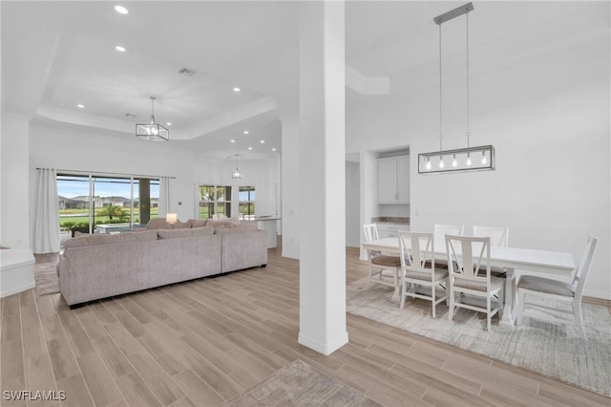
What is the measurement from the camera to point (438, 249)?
3.21 meters

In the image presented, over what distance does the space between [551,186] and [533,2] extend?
8.00ft

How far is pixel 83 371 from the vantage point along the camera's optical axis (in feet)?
6.71

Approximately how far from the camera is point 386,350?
2.35 metres

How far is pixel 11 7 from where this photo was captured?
278cm

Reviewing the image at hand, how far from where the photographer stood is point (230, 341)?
8.20 ft

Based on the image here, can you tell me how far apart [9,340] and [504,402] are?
13.2ft

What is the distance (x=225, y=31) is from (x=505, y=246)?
450 centimetres

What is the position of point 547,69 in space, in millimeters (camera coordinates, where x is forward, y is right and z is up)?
(4023, 3562, 1974)

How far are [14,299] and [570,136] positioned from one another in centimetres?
787

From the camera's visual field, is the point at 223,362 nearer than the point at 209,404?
No

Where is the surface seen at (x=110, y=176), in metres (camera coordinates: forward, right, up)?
(8.17, -5.84, 0.81)

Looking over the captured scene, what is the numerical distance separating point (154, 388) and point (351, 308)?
216 centimetres

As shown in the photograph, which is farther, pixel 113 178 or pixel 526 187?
pixel 113 178

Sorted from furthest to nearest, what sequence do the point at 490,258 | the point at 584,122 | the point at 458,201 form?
the point at 458,201 > the point at 584,122 > the point at 490,258

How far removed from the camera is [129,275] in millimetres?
3740

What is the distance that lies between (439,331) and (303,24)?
126 inches

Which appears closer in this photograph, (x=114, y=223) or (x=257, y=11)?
(x=257, y=11)

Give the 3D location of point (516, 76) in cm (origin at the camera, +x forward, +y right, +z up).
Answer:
(427, 330, 198)

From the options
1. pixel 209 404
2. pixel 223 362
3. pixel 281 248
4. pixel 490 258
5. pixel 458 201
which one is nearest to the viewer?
pixel 209 404

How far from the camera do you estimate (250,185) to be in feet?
38.9

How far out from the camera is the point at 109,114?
686cm

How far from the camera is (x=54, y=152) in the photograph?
7.10 meters
